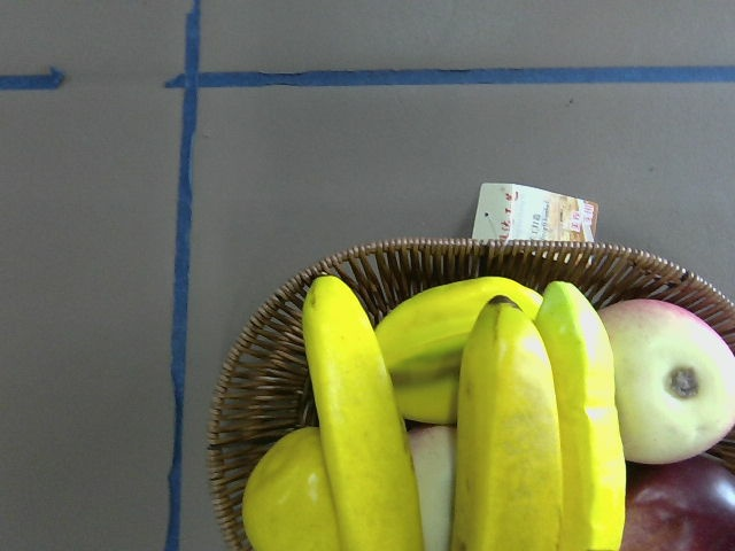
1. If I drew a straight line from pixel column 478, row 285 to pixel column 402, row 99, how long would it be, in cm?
~13.5 cm
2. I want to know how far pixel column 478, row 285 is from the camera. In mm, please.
~283 mm
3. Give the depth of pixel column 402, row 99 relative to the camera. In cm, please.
~33.9 cm
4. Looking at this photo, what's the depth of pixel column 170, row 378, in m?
~0.340 m
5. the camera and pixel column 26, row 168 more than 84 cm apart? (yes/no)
no
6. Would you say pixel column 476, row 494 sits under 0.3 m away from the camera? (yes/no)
yes
